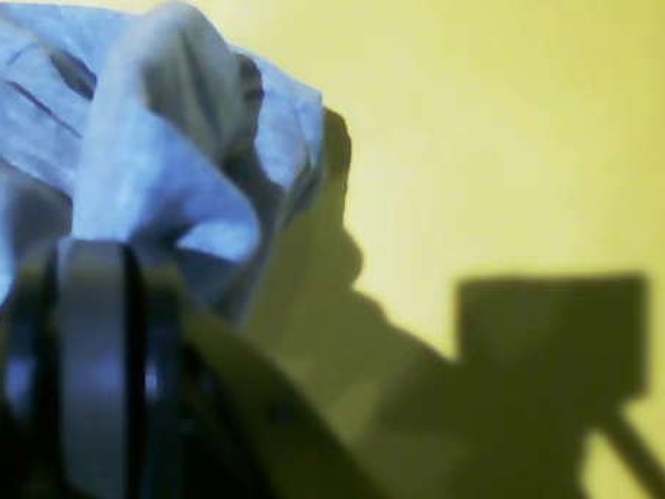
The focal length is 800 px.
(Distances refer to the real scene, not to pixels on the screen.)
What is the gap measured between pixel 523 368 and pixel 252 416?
0.155 metres

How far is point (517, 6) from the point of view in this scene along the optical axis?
0.227 meters

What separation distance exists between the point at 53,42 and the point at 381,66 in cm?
8.5

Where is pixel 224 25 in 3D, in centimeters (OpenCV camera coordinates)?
(-2.9, -5.8, 21.7)

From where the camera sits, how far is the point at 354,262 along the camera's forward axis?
0.224 meters

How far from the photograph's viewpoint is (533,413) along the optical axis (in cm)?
23.1

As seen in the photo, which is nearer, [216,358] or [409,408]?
[216,358]

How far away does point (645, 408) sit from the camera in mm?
235

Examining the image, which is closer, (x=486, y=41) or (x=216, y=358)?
(x=216, y=358)

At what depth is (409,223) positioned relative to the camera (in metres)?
0.225

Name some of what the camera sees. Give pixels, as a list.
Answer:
- t-shirt (166, 134)

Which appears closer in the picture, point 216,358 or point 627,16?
point 216,358

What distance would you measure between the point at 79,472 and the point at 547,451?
0.171 meters

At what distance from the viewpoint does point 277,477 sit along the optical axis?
76mm

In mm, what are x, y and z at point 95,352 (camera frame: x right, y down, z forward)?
(-26, 11, 87)

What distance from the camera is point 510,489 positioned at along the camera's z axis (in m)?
0.231

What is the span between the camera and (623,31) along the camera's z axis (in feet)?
0.757
